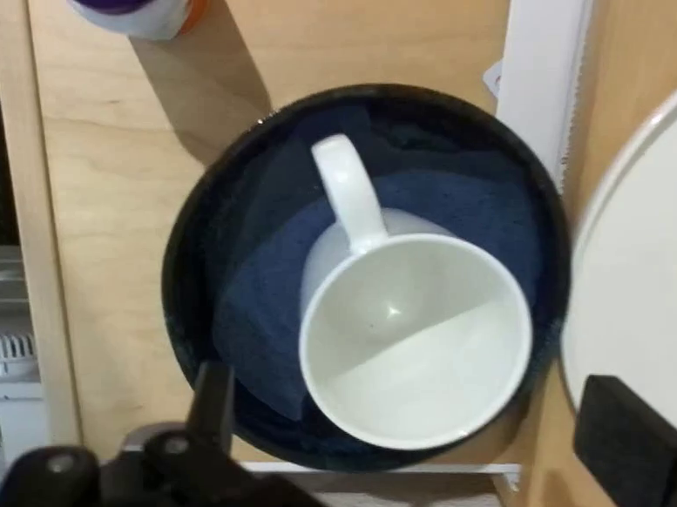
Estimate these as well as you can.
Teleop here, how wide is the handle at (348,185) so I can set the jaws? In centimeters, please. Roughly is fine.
About 2 cm
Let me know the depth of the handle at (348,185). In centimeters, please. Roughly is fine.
About 26 cm
